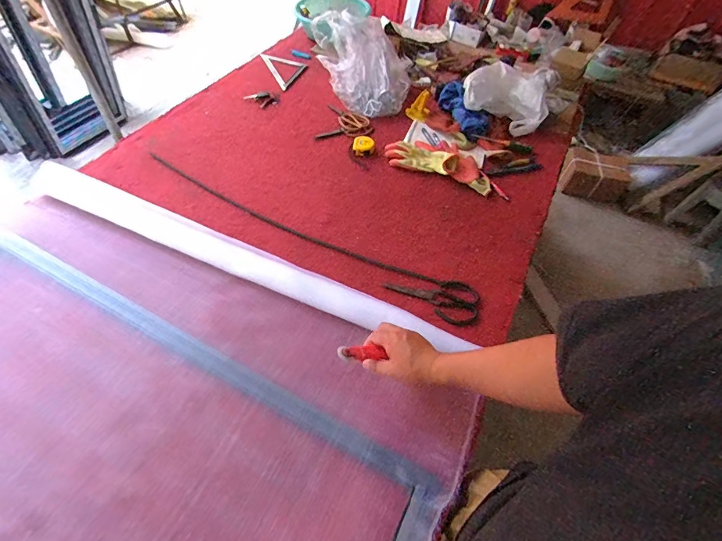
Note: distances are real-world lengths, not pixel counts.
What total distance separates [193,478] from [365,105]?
120.9cm

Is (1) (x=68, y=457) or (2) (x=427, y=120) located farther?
(2) (x=427, y=120)

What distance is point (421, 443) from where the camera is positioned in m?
0.698

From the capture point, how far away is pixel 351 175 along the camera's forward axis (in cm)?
115.3

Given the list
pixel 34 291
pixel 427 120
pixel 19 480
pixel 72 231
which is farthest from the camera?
pixel 427 120

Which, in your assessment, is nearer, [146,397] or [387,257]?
[146,397]

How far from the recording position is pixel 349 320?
83.4 cm

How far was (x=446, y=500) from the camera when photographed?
632 mm

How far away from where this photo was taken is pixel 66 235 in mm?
917

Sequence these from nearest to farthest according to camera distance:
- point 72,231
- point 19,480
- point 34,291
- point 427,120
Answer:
point 19,480 → point 34,291 → point 72,231 → point 427,120

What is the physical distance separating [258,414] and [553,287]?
1.888 meters

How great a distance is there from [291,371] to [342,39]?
120.0 centimetres

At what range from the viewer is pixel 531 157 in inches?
50.25

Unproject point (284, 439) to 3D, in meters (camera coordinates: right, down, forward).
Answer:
(-0.136, 0.303, 0.683)

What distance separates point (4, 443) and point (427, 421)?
29.05 inches

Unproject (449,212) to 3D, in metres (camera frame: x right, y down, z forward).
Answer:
(0.257, -0.168, 1.098)

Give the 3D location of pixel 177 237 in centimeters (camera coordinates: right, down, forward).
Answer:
(-44.5, -8.1, 92.6)

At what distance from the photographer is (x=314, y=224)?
1.017 meters

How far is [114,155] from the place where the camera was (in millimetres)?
1134

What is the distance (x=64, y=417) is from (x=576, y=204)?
2.768 metres

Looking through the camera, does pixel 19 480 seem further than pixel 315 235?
No

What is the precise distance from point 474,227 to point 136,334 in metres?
0.872

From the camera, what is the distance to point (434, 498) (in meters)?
0.640
